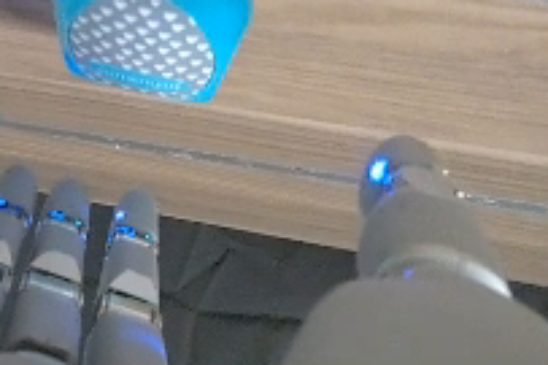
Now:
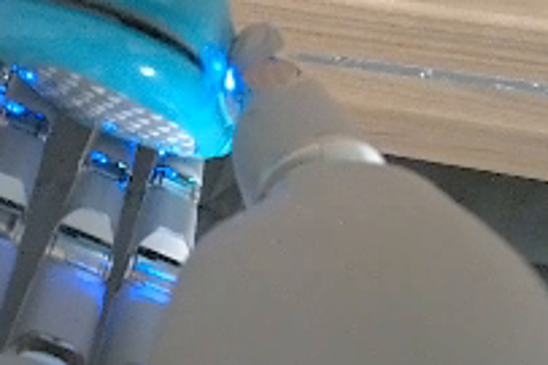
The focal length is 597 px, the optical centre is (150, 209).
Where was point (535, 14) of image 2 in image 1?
[460, 141]
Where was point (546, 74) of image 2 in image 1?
[476, 187]
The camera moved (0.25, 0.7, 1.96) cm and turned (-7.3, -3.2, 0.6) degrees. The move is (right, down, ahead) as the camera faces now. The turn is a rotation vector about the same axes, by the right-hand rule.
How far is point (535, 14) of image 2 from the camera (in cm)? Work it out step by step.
Same point in image 1: (460, 141)
Lens distortion: small, but non-square pixels can throw off triangulation
Estimated depth ≈ 22.8 cm
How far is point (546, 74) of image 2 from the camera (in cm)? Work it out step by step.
Same point in image 1: (476, 187)
Lens distortion: small, but non-square pixels can throw off triangulation
Estimated depth ≈ 28.7 cm
